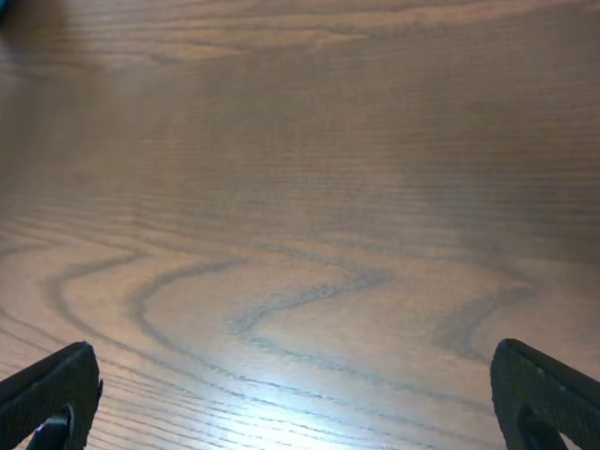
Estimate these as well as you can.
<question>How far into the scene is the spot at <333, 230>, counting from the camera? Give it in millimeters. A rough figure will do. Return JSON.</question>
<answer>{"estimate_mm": 283}</answer>
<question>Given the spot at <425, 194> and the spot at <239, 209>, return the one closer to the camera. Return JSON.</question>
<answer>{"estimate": "spot at <425, 194>"}</answer>
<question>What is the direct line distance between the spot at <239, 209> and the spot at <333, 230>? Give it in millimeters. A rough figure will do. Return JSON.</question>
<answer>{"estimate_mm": 77}</answer>
